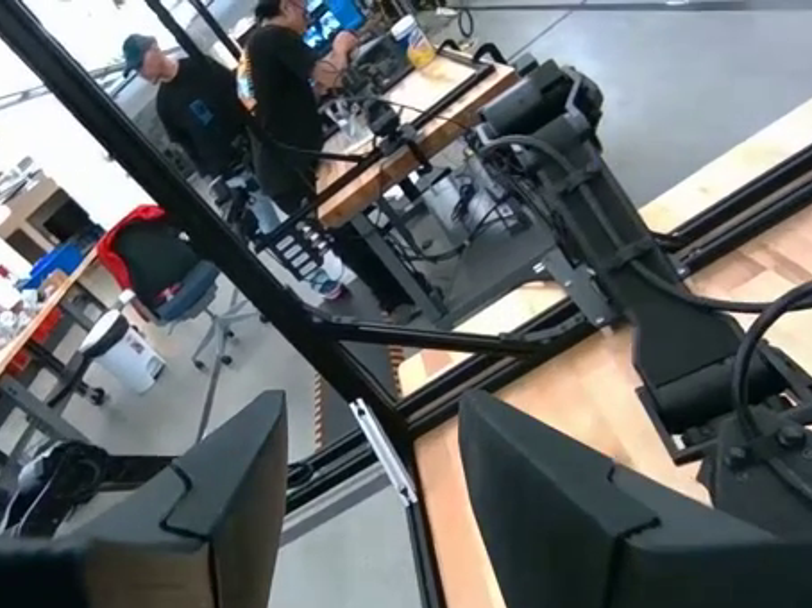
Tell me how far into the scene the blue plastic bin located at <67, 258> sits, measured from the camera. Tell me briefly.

521.9cm, roughly.

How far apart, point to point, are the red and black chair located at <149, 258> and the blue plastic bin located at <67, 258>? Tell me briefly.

Roughly 179.4cm.

